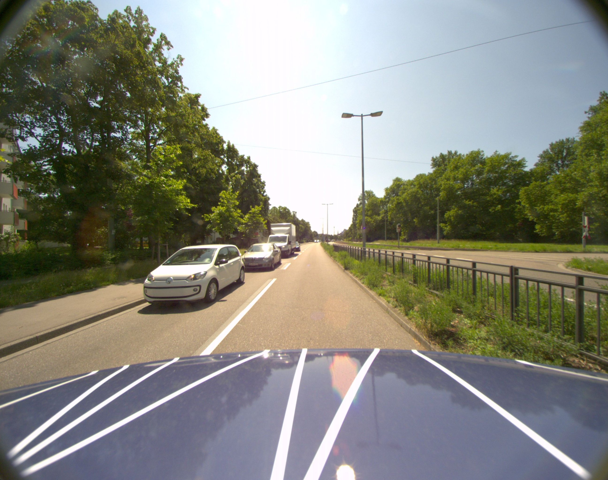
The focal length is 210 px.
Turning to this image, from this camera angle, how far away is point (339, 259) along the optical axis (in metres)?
13.5

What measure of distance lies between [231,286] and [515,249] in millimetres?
27769

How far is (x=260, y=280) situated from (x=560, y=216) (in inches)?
2223

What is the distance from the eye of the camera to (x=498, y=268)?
11.6 meters

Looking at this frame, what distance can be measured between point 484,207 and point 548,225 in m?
17.3

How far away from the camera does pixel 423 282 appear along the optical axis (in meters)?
5.56

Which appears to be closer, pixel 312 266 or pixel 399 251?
pixel 312 266

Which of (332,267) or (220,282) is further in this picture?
(332,267)

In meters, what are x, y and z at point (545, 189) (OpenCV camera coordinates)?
(40.30, -8.96, 35.84)

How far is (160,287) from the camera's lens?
4968 mm

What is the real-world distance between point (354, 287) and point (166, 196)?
9.61m

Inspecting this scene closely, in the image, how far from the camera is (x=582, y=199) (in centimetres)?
2930

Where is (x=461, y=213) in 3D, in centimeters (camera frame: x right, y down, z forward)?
(3659, -680, 4997)

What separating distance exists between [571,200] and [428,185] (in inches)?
1230

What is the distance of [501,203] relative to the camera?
49896 millimetres

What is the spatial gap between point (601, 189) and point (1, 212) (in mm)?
66910

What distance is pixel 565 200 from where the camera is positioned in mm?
31840

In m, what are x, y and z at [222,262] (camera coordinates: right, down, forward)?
(-2.59, 0.64, 6.73)

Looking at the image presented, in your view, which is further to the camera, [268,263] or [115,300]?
[268,263]

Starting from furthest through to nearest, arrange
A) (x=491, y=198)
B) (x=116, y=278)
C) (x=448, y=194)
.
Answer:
(x=448, y=194) → (x=491, y=198) → (x=116, y=278)

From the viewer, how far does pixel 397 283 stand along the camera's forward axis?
21.0ft

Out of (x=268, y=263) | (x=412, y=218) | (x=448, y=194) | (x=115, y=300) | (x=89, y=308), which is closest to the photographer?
(x=89, y=308)

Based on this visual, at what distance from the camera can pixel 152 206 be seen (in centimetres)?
1072
